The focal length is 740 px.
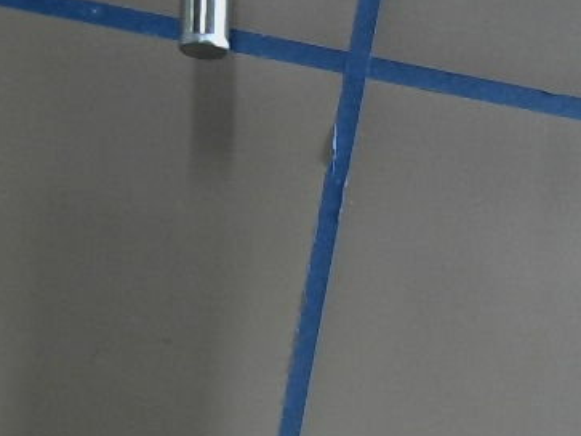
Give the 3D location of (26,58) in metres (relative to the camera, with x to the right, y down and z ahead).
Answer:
(-0.116, -0.070, 0.349)

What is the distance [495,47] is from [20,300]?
0.24 m

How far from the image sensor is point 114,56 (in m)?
0.35

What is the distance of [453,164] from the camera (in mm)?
336

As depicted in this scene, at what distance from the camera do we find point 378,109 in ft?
1.11

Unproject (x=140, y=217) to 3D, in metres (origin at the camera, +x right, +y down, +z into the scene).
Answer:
(-0.067, 0.000, 0.345)

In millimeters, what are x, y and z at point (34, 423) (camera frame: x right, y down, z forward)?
(-115, 93, 346)

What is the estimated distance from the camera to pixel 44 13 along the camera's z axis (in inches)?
13.72

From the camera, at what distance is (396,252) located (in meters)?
0.34

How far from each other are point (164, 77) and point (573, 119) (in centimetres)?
18.8

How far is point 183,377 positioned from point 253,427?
39 mm

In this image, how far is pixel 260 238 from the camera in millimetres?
341

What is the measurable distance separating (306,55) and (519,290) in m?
0.14

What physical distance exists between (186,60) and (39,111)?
0.07m

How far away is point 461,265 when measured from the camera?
33.5 cm

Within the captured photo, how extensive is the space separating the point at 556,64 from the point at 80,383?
261mm

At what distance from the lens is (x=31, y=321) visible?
0.35m

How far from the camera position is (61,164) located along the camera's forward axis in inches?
13.67
